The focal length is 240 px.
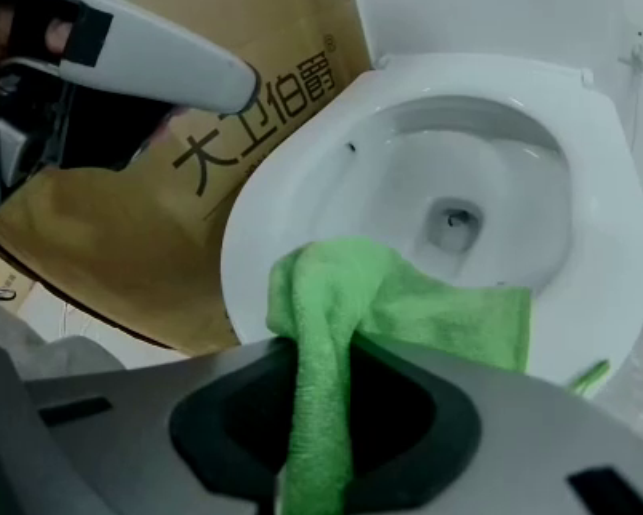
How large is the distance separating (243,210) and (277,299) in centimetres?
13.9

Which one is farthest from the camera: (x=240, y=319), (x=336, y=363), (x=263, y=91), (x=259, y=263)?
(x=263, y=91)

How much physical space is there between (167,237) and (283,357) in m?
0.302

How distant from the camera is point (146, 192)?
0.861ft

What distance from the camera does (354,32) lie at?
0.376 meters

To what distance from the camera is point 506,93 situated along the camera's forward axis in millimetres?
193

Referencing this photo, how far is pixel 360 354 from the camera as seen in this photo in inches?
3.81

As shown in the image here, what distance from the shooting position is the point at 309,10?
0.943ft

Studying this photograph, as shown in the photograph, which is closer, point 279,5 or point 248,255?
point 248,255

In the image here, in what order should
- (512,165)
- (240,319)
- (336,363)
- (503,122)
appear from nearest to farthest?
1. (336,363)
2. (240,319)
3. (503,122)
4. (512,165)

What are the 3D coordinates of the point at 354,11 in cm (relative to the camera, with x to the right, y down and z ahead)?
(6.7, -51.2, 34.8)

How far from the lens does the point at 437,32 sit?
0.227 m

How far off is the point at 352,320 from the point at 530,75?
0.343 m

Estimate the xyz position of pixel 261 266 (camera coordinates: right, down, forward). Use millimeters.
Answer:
(-46, 7, 186)

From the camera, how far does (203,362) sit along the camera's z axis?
7.9 centimetres

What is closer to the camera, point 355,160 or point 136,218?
point 136,218

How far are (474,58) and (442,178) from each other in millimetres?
195

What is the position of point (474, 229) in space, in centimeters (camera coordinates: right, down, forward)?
(27.9, -4.4, 39.4)

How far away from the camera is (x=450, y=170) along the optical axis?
35.0 cm

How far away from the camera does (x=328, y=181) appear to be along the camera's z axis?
311 mm

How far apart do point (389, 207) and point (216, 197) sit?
269mm

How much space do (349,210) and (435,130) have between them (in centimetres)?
19.3

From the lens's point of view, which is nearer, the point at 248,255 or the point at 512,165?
the point at 248,255
